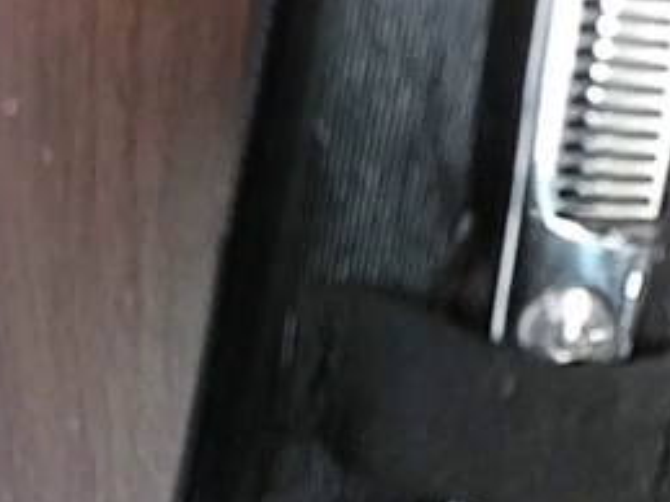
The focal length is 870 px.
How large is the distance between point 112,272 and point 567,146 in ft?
0.171

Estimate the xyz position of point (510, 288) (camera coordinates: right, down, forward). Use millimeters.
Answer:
(15, 3, 71)

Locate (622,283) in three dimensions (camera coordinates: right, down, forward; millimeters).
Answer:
(24, 3, 70)

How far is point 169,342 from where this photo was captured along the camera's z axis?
0.316 feet

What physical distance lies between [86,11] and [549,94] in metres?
0.047

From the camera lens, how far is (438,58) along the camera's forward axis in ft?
0.230

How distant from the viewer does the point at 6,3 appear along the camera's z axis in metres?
0.085

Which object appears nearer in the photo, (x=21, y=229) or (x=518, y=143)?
(x=518, y=143)

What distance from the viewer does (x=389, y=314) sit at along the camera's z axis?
0.076 m

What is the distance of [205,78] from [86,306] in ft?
0.101

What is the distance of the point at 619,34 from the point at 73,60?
5.4cm

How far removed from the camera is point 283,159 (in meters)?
0.078

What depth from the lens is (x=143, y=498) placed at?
106 millimetres

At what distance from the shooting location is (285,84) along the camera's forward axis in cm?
7.6

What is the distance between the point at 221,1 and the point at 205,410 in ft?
0.138

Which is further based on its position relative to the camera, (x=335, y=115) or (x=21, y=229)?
(x=21, y=229)

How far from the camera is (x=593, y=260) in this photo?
0.069m

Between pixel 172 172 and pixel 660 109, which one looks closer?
pixel 660 109

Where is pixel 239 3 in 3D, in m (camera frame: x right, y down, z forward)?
(-0.009, -0.023, 0.080)

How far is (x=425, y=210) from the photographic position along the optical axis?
75 millimetres

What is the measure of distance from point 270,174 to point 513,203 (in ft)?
0.074
